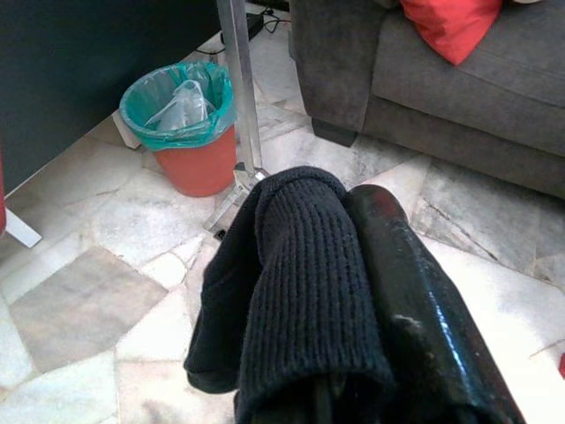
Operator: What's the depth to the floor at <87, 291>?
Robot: About 0.836m from the camera.
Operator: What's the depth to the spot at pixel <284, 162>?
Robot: About 1.056m from the camera.
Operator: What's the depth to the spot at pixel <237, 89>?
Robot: About 0.461m from the camera.
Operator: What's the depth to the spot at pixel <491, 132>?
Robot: About 0.765m from the camera.
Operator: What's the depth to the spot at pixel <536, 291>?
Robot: About 0.798m from the camera.
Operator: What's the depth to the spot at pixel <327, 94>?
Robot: About 0.940m from the camera.
